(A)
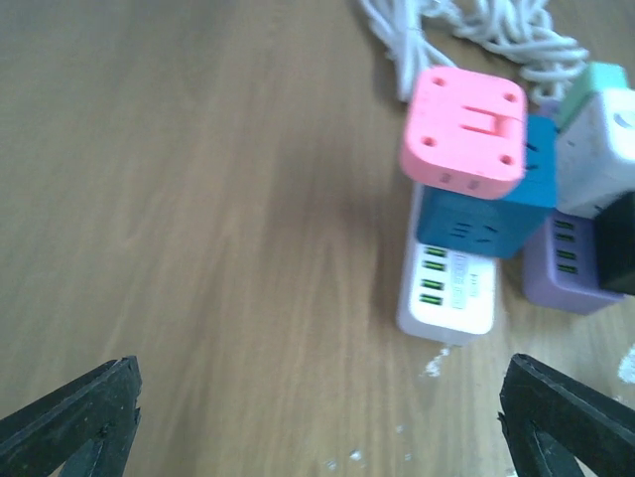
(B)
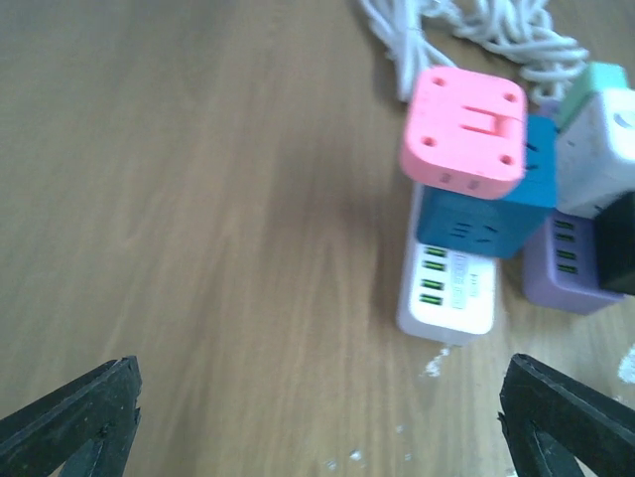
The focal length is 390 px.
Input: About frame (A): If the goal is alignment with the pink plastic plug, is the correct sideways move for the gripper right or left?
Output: Right
